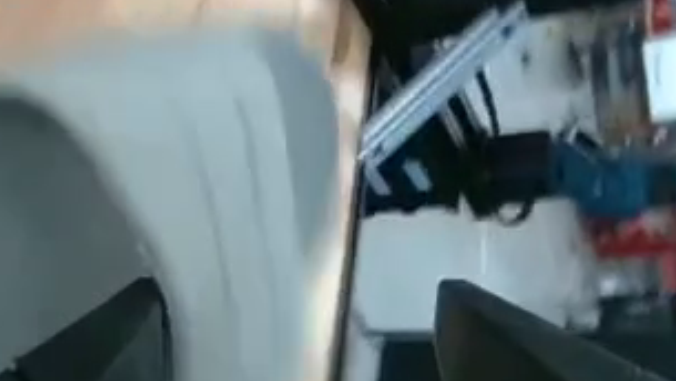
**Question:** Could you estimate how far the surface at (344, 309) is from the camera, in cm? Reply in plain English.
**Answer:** Looking through the camera, the surface at (344, 309) is about 44.0 cm away.

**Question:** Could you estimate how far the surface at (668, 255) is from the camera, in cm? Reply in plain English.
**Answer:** Looking through the camera, the surface at (668, 255) is about 513.7 cm away.

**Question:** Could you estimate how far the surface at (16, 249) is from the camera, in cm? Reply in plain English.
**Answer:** Looking through the camera, the surface at (16, 249) is about 19.9 cm away.

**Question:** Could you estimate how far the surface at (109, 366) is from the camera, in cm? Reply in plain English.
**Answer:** Looking through the camera, the surface at (109, 366) is about 7.2 cm away.

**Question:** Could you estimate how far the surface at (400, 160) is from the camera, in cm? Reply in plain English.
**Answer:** Looking through the camera, the surface at (400, 160) is about 63.9 cm away.

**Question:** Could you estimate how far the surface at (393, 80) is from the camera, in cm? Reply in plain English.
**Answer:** Looking through the camera, the surface at (393, 80) is about 54.8 cm away.

